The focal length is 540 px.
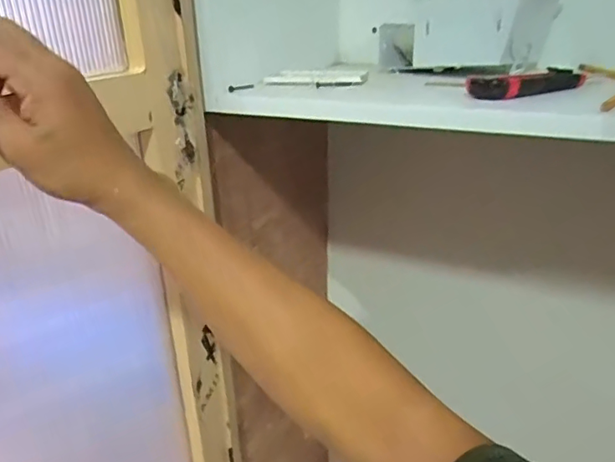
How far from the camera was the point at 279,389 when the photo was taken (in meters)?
0.360

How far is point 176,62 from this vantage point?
548 mm

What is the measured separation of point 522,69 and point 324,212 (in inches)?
16.16

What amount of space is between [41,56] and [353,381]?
0.955 feet

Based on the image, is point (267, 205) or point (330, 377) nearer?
point (330, 377)

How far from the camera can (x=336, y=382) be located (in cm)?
34.6

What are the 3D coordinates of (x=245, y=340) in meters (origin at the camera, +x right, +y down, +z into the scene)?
(-0.042, 0.074, 0.361)

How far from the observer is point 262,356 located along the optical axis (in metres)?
0.358

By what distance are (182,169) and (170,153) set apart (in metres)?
0.025

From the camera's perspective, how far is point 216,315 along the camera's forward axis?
1.205 ft

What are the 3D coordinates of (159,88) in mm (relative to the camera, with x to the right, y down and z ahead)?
(-146, -140, 535)

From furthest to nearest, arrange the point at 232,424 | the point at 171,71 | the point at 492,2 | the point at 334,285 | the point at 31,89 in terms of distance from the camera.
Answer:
1. the point at 334,285
2. the point at 232,424
3. the point at 492,2
4. the point at 171,71
5. the point at 31,89

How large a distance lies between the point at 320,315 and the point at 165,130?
0.961ft

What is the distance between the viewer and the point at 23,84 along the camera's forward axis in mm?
331

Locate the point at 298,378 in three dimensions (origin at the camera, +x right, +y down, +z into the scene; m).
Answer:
(-0.006, 0.098, 0.352)

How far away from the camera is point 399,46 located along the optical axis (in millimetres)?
746

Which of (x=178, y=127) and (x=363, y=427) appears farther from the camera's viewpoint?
(x=178, y=127)

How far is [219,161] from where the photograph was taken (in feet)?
2.190

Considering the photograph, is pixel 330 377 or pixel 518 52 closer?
pixel 330 377

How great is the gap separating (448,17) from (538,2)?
95 mm

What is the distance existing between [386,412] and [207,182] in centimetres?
36.0

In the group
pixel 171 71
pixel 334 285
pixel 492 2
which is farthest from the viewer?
pixel 334 285

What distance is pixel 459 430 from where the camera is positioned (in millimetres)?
334
